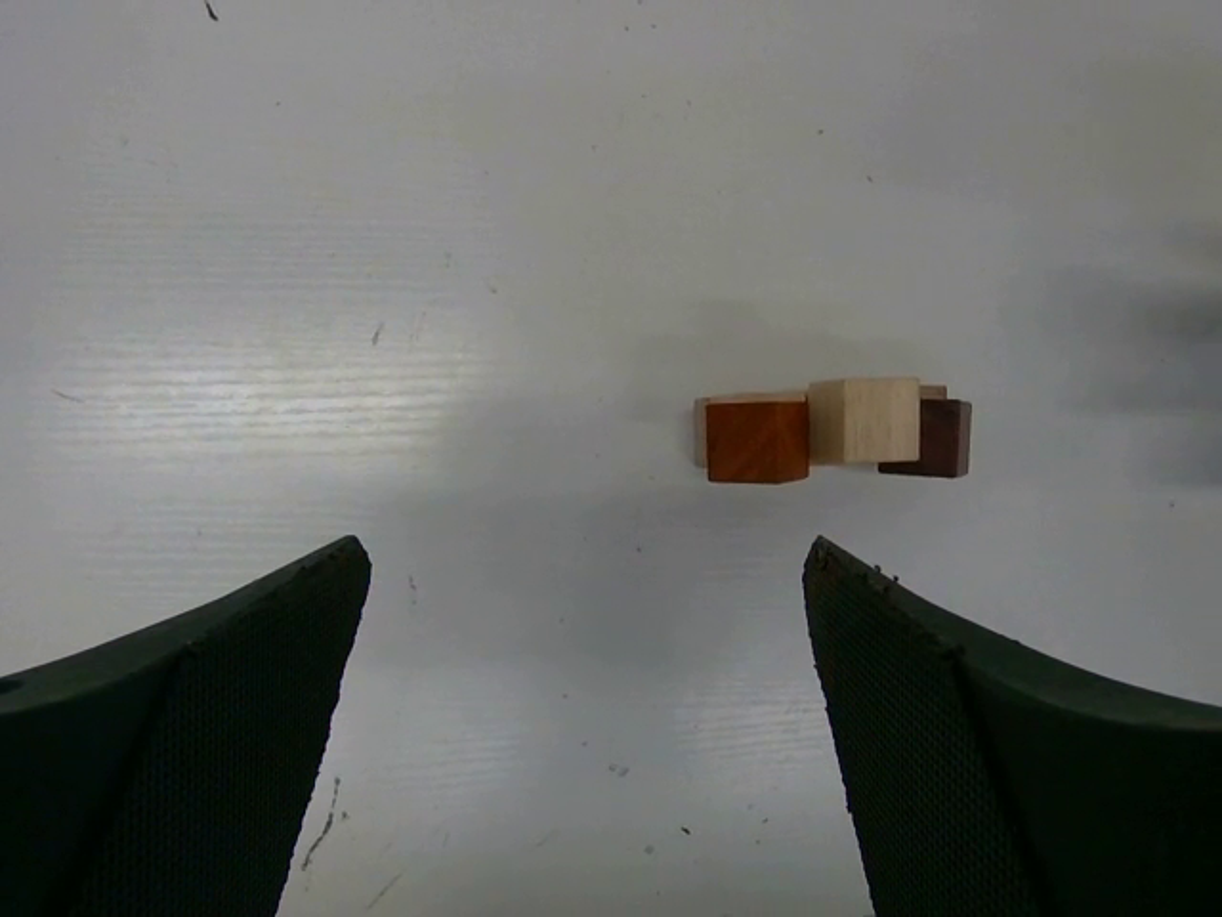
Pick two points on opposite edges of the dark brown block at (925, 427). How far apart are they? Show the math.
Physical span ≈ 2.8 cm
Opposite edges: (923, 474), (927, 400)
Span in pixels = √((927 − 923)² + (474 − 400)²) = 74 px
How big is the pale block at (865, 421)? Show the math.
Physical span ≈ 3.7 cm
Opposite edges: (812, 421), (919, 421)
Span in pixels = 919 − 812 = 107 px
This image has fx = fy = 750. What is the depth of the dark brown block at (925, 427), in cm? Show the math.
Distance = focal length × physical span / span in pixels = 750 × 2.8 / 74 = 28.4 cm
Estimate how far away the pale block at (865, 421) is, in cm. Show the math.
Distance = focal length × physical span / span in pixels = 750 × 3.7 / 107 = 25.9 cm
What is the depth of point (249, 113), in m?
0.287
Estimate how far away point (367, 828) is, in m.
0.309
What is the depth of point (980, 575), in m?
0.357
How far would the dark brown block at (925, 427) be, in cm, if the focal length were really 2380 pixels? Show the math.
Distance = focal length × physical span / span in pixels = 2380 × 2.8 / 74 = 90.1 cm
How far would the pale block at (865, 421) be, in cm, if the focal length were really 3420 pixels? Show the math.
Distance = focal length × physical span / span in pixels = 3420 × 3.7 / 107 = 118.3 cm
